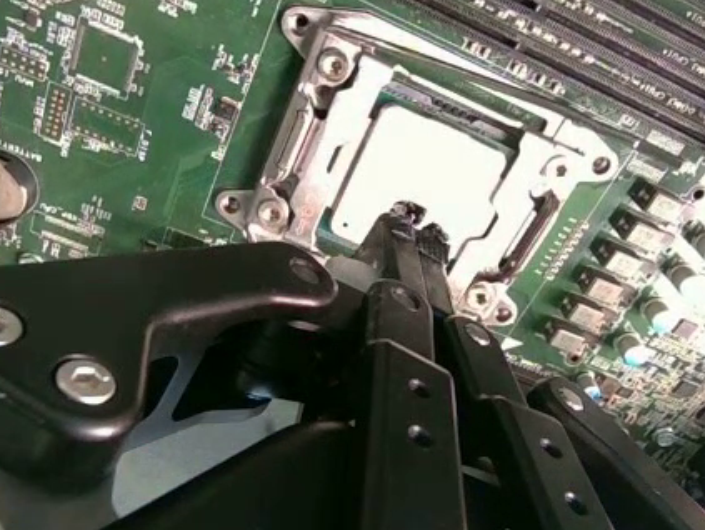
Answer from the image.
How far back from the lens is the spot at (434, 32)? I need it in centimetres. About 17.4 centimetres
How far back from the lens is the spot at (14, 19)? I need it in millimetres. About 176 millimetres
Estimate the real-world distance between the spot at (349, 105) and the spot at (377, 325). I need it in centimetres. About 8.6 centimetres
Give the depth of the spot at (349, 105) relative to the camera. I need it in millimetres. About 178 millimetres
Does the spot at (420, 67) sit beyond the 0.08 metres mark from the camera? Yep
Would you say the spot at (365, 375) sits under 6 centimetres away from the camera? Nope
